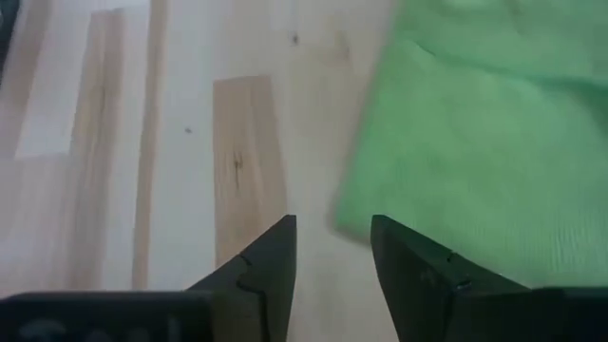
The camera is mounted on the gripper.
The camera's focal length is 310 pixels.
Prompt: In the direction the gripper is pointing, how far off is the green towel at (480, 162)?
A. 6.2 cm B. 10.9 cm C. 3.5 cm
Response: A

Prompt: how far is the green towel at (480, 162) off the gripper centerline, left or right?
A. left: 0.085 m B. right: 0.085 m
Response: B

